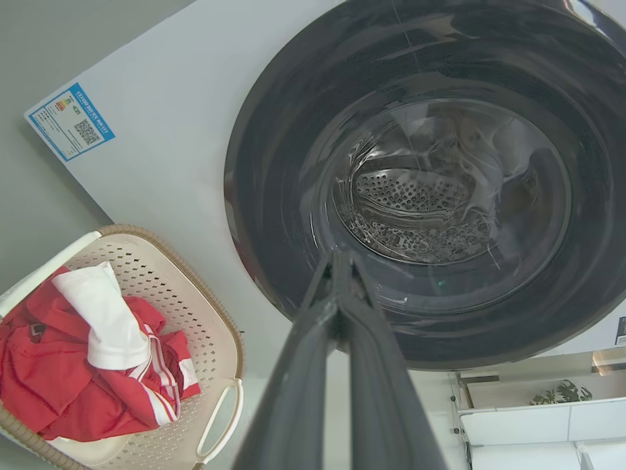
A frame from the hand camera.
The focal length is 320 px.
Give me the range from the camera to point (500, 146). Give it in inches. 12.8 inches
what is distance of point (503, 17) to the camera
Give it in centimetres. 24.4 centimetres
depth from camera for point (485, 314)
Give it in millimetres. 437 millimetres
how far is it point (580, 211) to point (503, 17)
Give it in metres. 0.209 metres
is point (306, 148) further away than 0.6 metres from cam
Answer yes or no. no
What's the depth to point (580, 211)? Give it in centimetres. 31.3 centimetres
